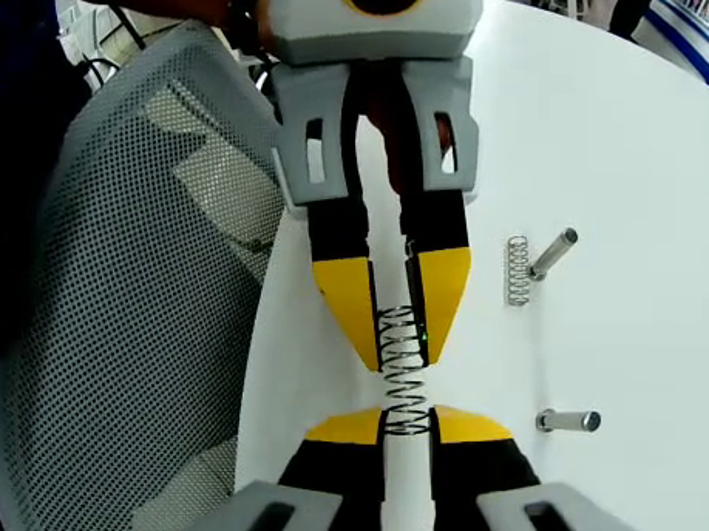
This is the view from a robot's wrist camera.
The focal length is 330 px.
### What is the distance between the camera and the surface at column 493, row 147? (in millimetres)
270 millimetres.

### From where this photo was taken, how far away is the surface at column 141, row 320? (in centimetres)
17.6 centimetres.

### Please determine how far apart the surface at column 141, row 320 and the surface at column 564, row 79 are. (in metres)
0.527 metres.

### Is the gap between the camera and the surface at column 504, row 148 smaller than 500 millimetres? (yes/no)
Yes.

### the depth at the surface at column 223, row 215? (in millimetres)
237 millimetres.

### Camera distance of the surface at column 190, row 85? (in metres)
0.193 metres.

